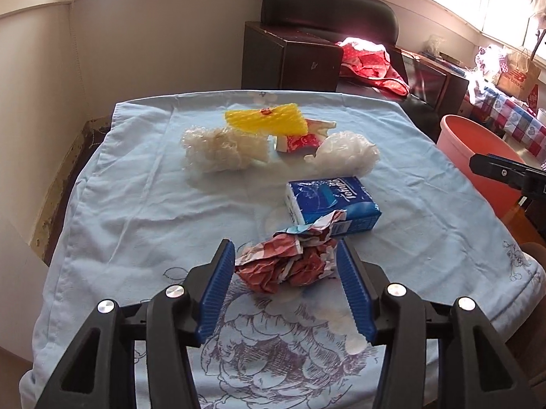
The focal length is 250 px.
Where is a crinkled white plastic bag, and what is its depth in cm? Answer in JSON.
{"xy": [345, 153], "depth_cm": 23.6}
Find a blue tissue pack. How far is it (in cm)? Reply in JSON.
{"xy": [310, 200], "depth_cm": 20.5}
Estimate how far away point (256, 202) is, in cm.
23.3
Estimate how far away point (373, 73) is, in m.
1.011
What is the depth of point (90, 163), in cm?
22.7
